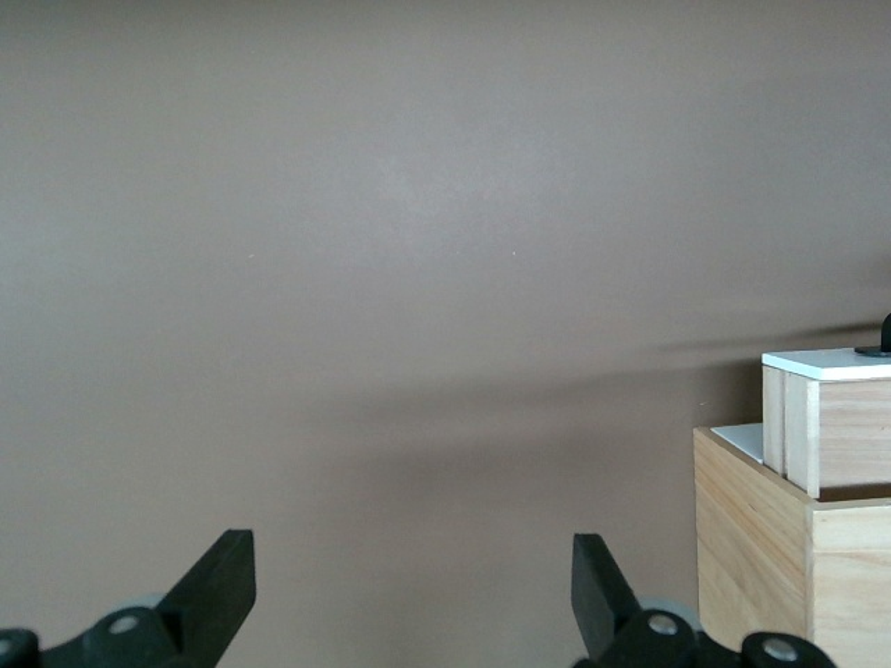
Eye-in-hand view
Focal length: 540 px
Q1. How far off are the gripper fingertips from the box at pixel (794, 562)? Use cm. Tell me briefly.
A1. Something like 38.5 centimetres.

